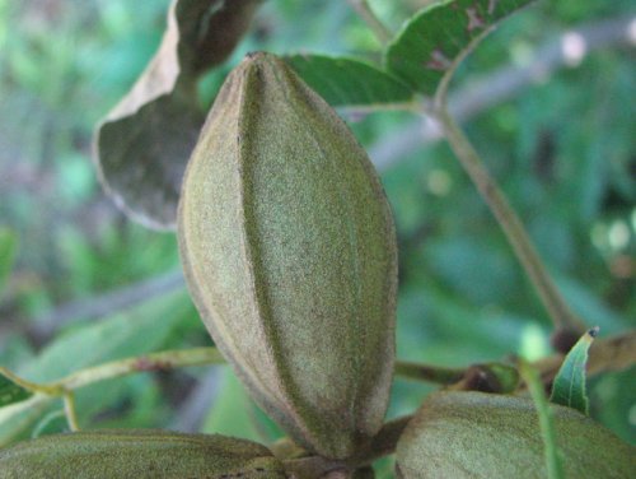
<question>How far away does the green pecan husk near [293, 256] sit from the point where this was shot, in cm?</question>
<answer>Maybe 14.0 cm.</answer>
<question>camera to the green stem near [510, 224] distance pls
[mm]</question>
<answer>Approximately 182 mm.</answer>
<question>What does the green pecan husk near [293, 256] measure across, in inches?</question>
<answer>1.0 in wide.</answer>
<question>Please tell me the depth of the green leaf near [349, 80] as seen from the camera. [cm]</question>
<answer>I'd estimate 18.2 cm.</answer>
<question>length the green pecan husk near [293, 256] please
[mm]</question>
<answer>It measures roughly 48 mm.</answer>
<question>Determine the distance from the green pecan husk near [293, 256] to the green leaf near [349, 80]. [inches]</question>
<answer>Estimated: 2.0 in.</answer>
